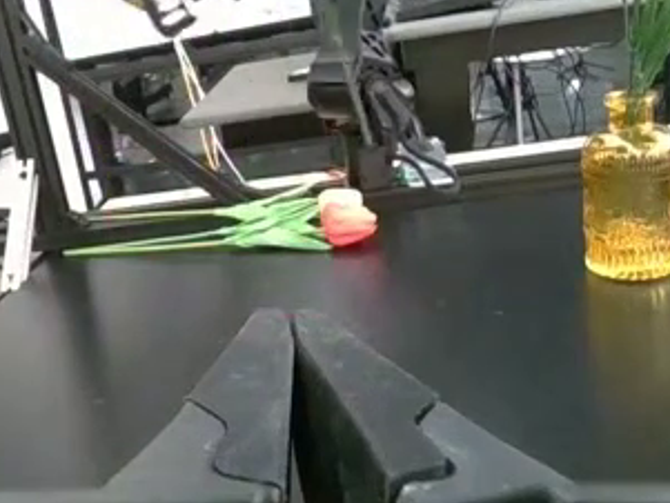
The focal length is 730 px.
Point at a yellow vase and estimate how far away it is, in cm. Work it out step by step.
Location: (631, 161)
Edge pixels: (633, 94), (633, 279)
Apparent span = 279 - 94 = 185 px
Actual span: about 13.1 cm
Distance from the camera = focal length * actual span / apparent span = 730 * 13.1 / 185 = 51.7 cm
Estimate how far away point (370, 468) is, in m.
0.067
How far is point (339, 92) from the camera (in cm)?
68.7
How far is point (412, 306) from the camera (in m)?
0.543
